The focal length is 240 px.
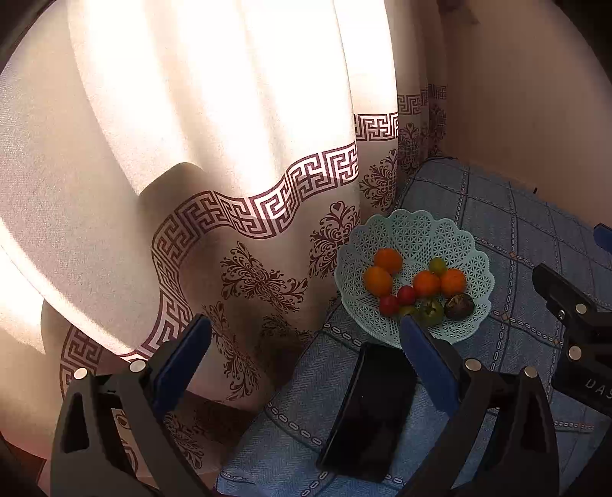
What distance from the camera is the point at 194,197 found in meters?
0.22

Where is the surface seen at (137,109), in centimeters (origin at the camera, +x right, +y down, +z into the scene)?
(-13.7, -11.7, 13.1)

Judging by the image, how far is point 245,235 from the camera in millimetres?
233

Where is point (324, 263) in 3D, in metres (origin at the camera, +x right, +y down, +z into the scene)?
(0.031, 0.018, 0.342)

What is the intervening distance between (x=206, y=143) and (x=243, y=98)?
4.9cm

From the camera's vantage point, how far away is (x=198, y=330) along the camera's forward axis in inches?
3.68

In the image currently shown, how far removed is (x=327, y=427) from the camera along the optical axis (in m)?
0.20

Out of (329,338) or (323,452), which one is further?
(329,338)

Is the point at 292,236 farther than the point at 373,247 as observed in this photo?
No

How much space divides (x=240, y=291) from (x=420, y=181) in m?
0.43

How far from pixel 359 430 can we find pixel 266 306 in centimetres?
24.2

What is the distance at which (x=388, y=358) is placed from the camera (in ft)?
0.81

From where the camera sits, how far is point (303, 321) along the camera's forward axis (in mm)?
344

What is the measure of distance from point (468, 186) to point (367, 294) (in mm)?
377

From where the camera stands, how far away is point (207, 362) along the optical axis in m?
0.17

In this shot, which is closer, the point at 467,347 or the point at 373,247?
the point at 467,347

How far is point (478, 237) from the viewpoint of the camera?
0.33m

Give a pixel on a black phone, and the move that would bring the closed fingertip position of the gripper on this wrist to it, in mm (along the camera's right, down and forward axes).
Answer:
(373, 405), offset (79, 138, 82)
